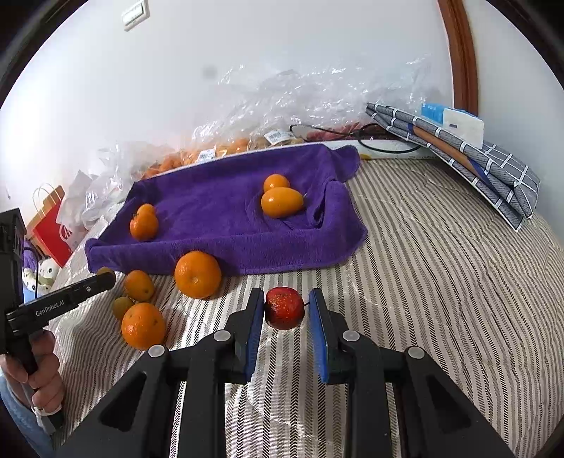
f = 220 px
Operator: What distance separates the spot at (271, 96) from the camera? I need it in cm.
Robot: 39.3 centimetres.
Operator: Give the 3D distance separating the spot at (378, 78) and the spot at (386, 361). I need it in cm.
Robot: 51.6 centimetres.
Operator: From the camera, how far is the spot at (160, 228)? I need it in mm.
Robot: 272 millimetres.
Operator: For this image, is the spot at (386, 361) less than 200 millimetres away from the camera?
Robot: Yes.
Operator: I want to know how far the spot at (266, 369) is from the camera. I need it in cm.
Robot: 12.2 centimetres.
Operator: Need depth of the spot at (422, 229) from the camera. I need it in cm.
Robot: 18.7 centimetres.
